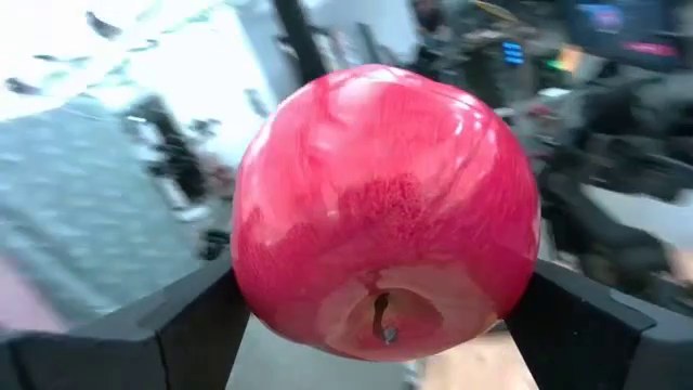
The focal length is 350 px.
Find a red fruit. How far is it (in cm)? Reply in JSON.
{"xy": [386, 207], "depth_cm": 6.9}
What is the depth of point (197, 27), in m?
4.28
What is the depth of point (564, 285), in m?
0.08
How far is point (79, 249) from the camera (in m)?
1.74
